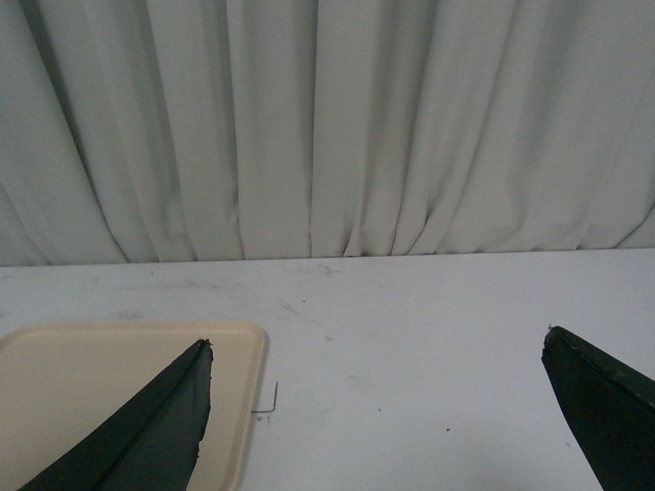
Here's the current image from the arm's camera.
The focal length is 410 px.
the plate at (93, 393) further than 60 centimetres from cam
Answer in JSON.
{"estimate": false}
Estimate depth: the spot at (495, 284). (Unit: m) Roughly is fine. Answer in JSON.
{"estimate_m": 0.58}
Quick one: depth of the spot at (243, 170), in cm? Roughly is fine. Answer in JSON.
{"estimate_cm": 53}
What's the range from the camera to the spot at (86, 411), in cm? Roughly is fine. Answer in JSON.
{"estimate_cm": 39}
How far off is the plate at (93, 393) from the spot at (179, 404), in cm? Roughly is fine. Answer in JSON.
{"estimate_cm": 41}
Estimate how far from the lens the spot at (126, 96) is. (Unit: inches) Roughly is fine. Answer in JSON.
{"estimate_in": 18}
